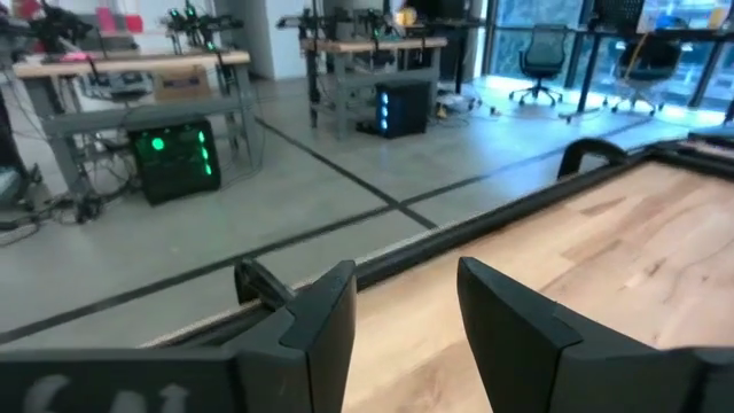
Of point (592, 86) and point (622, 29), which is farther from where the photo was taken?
point (592, 86)

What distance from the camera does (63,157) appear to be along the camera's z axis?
231.2cm

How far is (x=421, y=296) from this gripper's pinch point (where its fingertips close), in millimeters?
255

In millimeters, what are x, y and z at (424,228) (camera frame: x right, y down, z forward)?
(316, 106, 2166)

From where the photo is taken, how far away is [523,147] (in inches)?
135.54

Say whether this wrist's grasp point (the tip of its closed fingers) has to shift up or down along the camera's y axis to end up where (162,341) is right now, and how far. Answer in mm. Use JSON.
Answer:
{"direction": "down", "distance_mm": 83}

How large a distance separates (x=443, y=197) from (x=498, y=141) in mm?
1402

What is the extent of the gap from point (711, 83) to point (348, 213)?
448.6 centimetres

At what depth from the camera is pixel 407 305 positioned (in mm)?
343

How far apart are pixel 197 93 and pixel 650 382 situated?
12.984ft

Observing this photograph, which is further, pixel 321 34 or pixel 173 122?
pixel 321 34

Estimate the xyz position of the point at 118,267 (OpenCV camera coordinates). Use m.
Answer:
(-1.270, 0.288, 1.855)

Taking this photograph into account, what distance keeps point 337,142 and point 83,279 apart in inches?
90.28

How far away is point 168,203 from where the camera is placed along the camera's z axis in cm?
248.3

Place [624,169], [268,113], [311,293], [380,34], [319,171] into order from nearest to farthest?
1. [311,293]
2. [624,169]
3. [319,171]
4. [380,34]
5. [268,113]

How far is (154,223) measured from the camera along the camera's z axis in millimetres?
2250

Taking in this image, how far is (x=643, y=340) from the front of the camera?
30.5 centimetres

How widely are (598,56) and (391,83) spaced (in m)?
2.865

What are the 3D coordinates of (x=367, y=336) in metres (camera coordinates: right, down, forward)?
(-0.003, 0.105, 0.310)

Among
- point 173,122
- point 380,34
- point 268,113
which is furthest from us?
point 268,113

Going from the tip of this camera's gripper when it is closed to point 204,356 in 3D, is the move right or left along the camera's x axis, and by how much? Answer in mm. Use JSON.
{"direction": "left", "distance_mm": 26}

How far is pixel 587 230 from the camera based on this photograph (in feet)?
1.520

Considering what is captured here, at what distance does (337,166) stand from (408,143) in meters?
0.837

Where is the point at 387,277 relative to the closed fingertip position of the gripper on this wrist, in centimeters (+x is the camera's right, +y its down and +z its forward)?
(0.7, 4.9, 27.0)

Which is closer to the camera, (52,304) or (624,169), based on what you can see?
(624,169)

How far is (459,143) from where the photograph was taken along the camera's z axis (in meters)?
3.500

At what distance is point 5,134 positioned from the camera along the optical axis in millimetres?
2397
